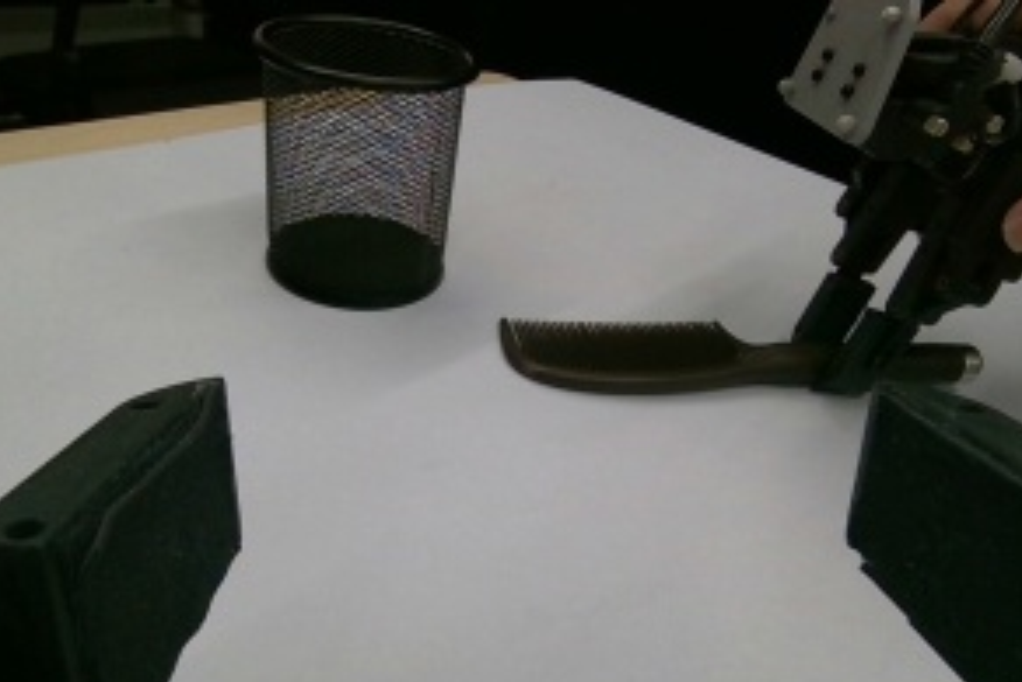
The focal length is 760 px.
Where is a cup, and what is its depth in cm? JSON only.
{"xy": [369, 78], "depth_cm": 27.2}
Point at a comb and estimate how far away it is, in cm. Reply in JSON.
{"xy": [670, 358], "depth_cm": 32.9}
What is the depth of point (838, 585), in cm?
25.2
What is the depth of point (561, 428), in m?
0.294
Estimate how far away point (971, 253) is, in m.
0.275
